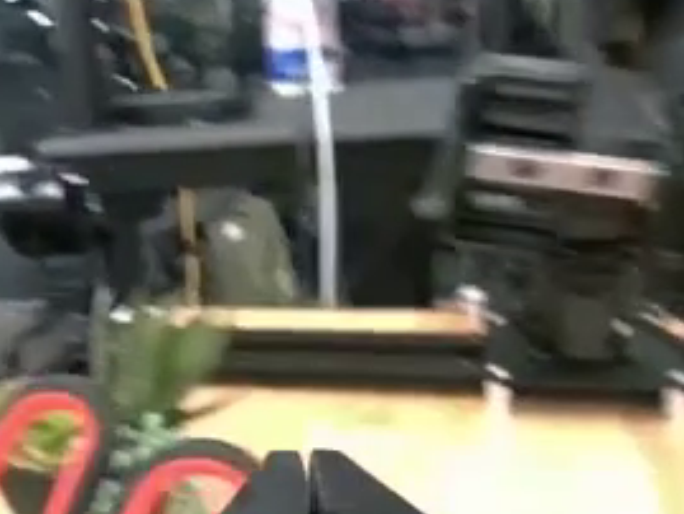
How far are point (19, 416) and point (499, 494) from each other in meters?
0.323

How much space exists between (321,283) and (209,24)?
233.1cm

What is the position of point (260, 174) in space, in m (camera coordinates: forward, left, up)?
(0.900, 0.090, 0.088)

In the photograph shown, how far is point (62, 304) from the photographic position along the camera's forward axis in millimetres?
3405

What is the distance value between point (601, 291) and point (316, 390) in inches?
7.66

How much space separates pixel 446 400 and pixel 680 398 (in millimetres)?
139

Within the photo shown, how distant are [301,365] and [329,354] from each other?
29 millimetres

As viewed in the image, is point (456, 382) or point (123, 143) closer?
point (456, 382)

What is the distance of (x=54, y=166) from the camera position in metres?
0.944

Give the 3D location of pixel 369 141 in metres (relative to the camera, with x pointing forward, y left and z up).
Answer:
(0.882, -0.025, 0.117)

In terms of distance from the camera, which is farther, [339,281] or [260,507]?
[339,281]

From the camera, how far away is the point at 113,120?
1016 millimetres

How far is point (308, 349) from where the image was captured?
618mm

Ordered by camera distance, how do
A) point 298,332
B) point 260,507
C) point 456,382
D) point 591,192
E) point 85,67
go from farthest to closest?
point 85,67
point 298,332
point 456,382
point 591,192
point 260,507

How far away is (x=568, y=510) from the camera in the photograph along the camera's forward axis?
0.427 meters

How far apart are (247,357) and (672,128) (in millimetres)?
415

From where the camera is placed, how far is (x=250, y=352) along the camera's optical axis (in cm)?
61.6

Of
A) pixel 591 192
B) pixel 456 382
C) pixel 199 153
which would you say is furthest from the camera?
pixel 199 153

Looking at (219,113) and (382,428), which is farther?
(219,113)

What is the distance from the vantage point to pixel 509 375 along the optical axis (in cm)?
55.0

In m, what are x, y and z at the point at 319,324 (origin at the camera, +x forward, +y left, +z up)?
(0.671, 0.020, -0.055)

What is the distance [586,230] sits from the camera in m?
0.258

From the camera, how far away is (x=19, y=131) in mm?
3242
